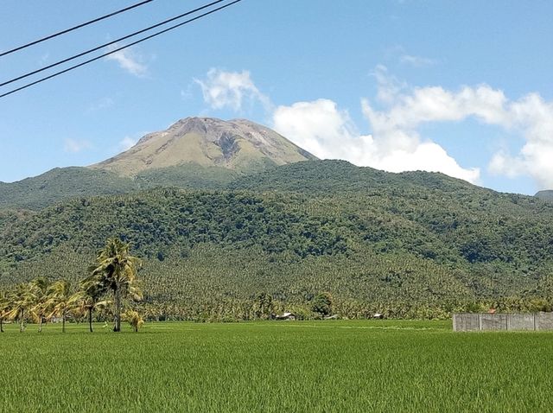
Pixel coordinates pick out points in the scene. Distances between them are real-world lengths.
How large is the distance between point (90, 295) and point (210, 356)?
36.4 metres

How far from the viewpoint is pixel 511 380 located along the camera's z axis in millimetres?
18734

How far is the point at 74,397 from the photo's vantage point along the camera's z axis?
52.6ft

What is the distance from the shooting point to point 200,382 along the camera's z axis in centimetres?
1877

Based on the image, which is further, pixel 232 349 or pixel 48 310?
pixel 48 310

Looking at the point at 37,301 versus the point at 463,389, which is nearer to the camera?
the point at 463,389

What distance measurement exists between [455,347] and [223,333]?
3049cm

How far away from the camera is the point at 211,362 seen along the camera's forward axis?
25422mm

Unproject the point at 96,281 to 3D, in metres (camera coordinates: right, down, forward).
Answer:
(-17.75, 7.36, 61.19)

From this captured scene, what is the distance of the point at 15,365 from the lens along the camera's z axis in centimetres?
2497

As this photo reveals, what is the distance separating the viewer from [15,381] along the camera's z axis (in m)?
19.5

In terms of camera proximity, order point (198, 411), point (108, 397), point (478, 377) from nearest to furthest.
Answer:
1. point (198, 411)
2. point (108, 397)
3. point (478, 377)

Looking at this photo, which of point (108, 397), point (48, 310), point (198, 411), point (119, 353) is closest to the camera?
point (198, 411)

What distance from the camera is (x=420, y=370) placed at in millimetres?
21625

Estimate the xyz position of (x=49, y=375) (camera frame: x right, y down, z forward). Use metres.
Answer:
(-7.67, 5.71, 21.00)

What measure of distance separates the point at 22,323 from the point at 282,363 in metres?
57.2

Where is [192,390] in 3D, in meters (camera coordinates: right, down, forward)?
(-2.32, 5.06, 17.12)

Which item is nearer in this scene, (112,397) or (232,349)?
(112,397)

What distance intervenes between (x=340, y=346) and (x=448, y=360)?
10.1 meters

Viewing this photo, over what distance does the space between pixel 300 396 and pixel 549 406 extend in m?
5.85

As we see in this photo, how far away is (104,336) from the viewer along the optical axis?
5000cm

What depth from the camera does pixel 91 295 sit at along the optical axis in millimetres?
61469

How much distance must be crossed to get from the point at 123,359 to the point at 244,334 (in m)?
28.1
